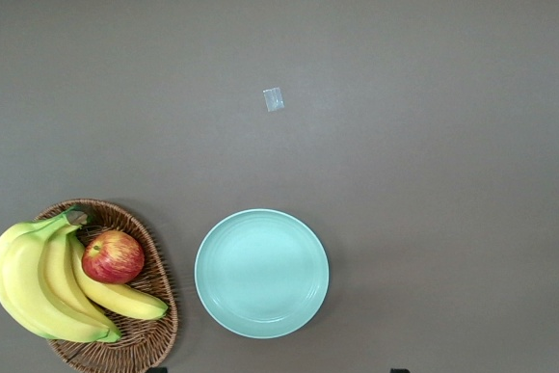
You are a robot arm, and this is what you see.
Q1. hey which is further back, the brown wicker basket located at x=145, y=342 or the red-yellow apple located at x=113, y=259
A1. The farther one is the brown wicker basket.

Q2. Not the pixel distance, the real one: how far is the red-yellow apple located at x=113, y=259 from the pale mint-green plate located at x=260, y=260?
A2. 203 millimetres

Q3. how wide would u say the pale mint-green plate located at x=260, y=260 is
A3. 196 millimetres or so.

Q4. Before I do anything, I need to know how wide the red-yellow apple located at x=113, y=259 is.
A4. It measures about 73 millimetres.

